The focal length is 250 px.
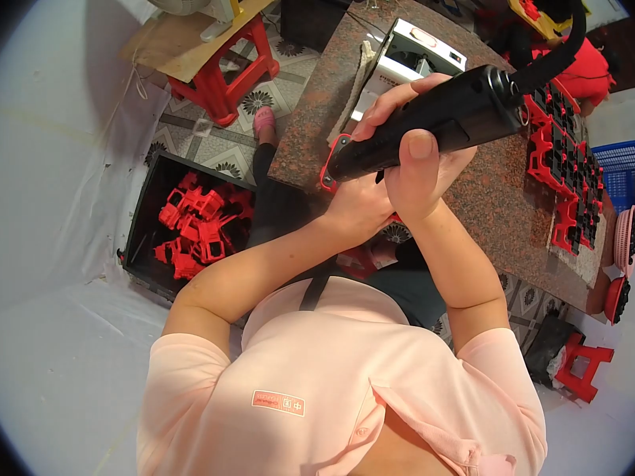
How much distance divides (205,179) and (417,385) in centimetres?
93.9

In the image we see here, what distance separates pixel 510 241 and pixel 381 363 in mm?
479

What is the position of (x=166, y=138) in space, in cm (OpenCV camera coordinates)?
(-76.5, -50.0, 98.9)

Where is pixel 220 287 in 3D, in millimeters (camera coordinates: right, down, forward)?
(-118, 60, 277)

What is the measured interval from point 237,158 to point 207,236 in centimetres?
42.4

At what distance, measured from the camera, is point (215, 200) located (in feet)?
2.500

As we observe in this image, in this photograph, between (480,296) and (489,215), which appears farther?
(489,215)

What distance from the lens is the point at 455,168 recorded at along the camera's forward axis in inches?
5.47

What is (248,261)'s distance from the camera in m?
0.297

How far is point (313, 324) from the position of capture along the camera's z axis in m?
0.243

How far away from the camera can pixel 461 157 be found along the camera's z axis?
5.31 inches

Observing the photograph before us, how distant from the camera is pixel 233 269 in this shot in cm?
28.9

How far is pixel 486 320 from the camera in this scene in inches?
9.65

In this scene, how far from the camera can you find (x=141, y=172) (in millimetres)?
983

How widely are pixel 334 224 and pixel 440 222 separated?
140mm

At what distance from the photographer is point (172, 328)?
0.229 m

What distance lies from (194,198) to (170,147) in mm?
495

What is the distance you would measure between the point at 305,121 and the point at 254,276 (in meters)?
0.267

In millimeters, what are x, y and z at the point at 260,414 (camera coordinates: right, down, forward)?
(-43, 127, 140)
